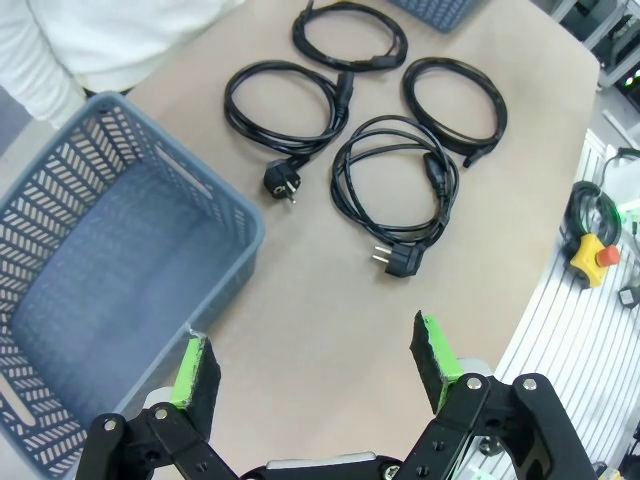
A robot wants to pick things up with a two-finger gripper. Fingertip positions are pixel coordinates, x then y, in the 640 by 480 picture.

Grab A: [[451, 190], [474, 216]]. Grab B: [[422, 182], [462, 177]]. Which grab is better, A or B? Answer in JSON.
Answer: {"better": "B", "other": "finger_hits_object"}

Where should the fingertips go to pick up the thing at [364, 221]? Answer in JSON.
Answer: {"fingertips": [[425, 210], [450, 231]]}

